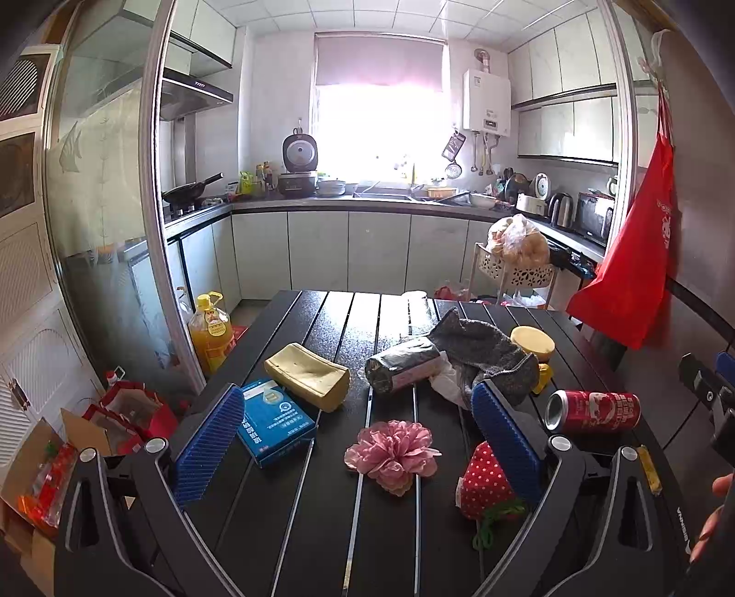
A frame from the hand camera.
Can you tell me whether point (556, 459) or point (170, 418) is closer to the camera?
1: point (170, 418)
2: point (556, 459)
2
Which of point (223, 345) or point (447, 243) is the shorter distance from the camera?
1: point (447, 243)
2: point (223, 345)
2
Between point (387, 153) and point (532, 388), how far is it?
1: 217.3cm
2: 130.9cm
1
In this picture, how far from the camera is point (532, 388)?
1: 15.6cm
2: 7.9cm
3: 30.9cm
4: 61.4cm
3
Estimate the camera's range to point (387, 153).
1: 335.4cm
2: 201.0cm
3: 559.7cm
2
Q: distance between point (447, 243) and point (223, 345)?
1: 76.4cm
2: 147.9cm
2
What is the distance between the camera and point (188, 207)?
1: 60.6cm
2: 137.7cm
3: 91.3cm
2
Roughly how far is point (556, 459) from point (188, 207) in the actual scene?
1: 182.0cm
2: 446.6cm
3: 699.5cm
4: 285.1cm
1
